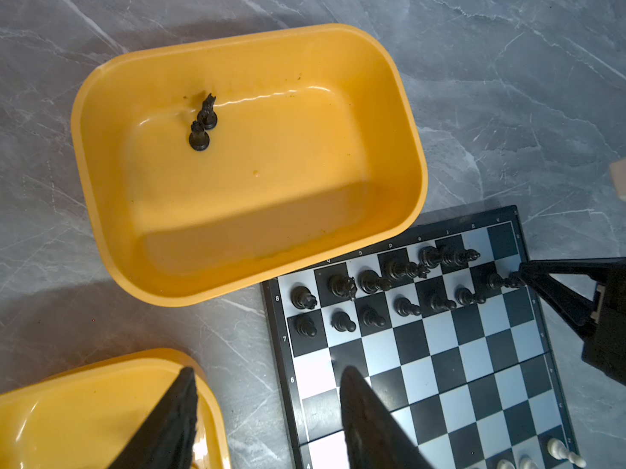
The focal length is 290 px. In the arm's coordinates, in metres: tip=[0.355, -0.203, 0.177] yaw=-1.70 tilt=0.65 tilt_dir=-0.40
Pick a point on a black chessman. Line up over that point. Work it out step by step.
Black chessman: at (372, 282)
Spot straight below the gripper: (231, 312)
Offset right in the image ≈ 0.119 m
Offset up in the image ≈ 0.024 m
Image right, in the arm's axes = (cos(yaw), sin(yaw)) = (cos(-1.70), sin(-1.70)) = (-0.129, -0.992)
Image up, in the arm's axes = (-sin(yaw), cos(yaw)) = (0.992, -0.129)
Move = offset right × image right + offset up × image up = 0.119 × (-0.129, -0.992) + 0.024 × (0.992, -0.129) = (0.008, -0.121) m
Target = tip + move = (0.355, -0.203) + (0.008, -0.121) = (0.363, -0.324) m
Length of the move = √(0.008² + (-0.121)²) = 0.121 m
Lined up to begin with (within 0.02 m)? 0.121 ≥ 0.02, so no
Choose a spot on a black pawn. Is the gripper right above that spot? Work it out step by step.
Black pawn: at (341, 322)
Spot straight below the gripper: (231, 312)
Offset right in the image ≈ 0.091 m
Offset up in the image ≈ -0.007 m
Image right, in the arm's axes = (cos(yaw), sin(yaw)) = (cos(-1.70), sin(-1.70)) = (-0.129, -0.992)
Image up, in the arm's axes = (-sin(yaw), cos(yaw)) = (0.992, -0.129)
Move = offset right × image right + offset up × image up = 0.091 × (-0.129, -0.992) + (-0.007) × (0.992, -0.129) = (-0.019, -0.089) m
Target = tip + move = (0.355, -0.203) + (-0.019, -0.089) = (0.336, -0.292) m
Length of the move = √((-0.019)² + (-0.089)²) = 0.091 m
Lined up (within 0.02 m)? 0.091 ≥ 0.02, so no
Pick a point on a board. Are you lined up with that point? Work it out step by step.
Board: at (458, 370)
Spot straight below the gripper: (231, 312)
Offset right in the image ≈ 0.212 m
Offset up in the image ≈ -0.054 m
Image right, in the arm's axes = (cos(yaw), sin(yaw)) = (cos(-1.70), sin(-1.70)) = (-0.129, -0.992)
Image up, in the arm's axes = (-sin(yaw), cos(yaw)) = (0.992, -0.129)
Move = offset right × image right + offset up × image up = 0.212 × (-0.129, -0.992) + (-0.054) × (0.992, -0.129) = (-0.081, -0.203) m
Target = tip + move = (0.355, -0.203) + (-0.081, -0.203) = (0.274, -0.406) m
Length of the move = √((-0.081)² + (-0.203)²) = 0.219 m
Lined up (within 0.02 m)? 0.219 ≥ 0.02, so no
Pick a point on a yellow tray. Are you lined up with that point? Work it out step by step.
Yellow tray: at (307, 183)
Spot straight below the gripper: (231, 312)
Offset right in the image ≈ 0.070 m
Offset up in the image ≈ 0.110 m
Image right, in the arm's axes = (cos(yaw), sin(yaw)) = (cos(-1.70), sin(-1.70)) = (-0.129, -0.992)
Image up, in the arm's axes = (-sin(yaw), cos(yaw)) = (0.992, -0.129)
Move = offset right × image right + offset up × image up = 0.070 × (-0.129, -0.992) + 0.110 × (0.992, -0.129) = (0.100, -0.084) m
Target = tip + move = (0.355, -0.203) + (0.100, -0.084) = (0.455, -0.287) m
Length of the move = √(0.100² + (-0.084)²) = 0.131 m
Lined up (within 0.02 m)? 0.131 ≥ 0.02, so no
